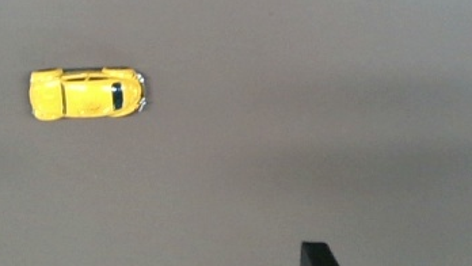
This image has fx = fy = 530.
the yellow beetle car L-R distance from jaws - left: 0.05 meters
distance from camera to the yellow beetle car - 0.48 meters
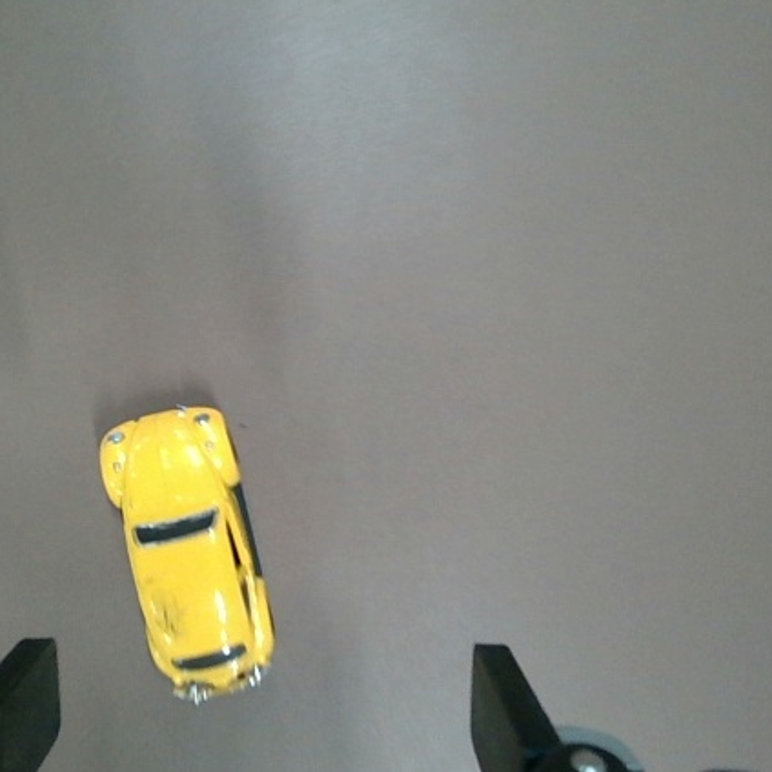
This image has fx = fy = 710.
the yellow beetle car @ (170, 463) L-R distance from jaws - left: 0.04 meters
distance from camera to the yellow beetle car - 0.24 meters
